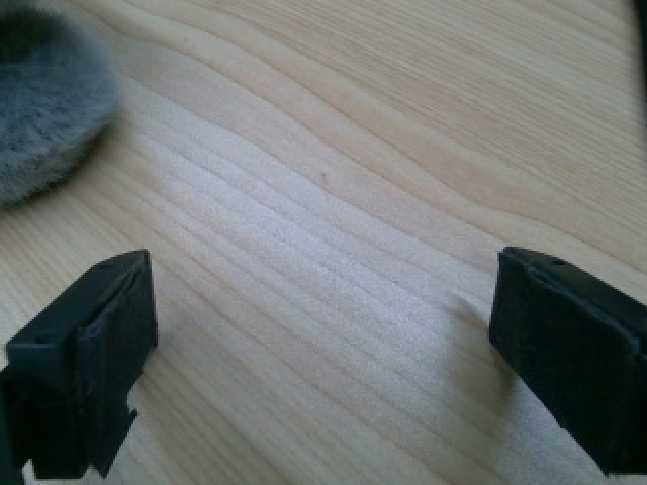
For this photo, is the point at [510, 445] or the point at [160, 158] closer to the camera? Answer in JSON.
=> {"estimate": "point at [510, 445]"}
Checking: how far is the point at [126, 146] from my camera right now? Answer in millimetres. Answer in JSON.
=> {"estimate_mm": 125}
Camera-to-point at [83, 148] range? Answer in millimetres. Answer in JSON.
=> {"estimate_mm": 115}
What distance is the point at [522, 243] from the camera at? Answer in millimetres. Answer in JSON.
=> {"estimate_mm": 120}
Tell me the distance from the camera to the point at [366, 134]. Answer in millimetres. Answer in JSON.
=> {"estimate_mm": 135}
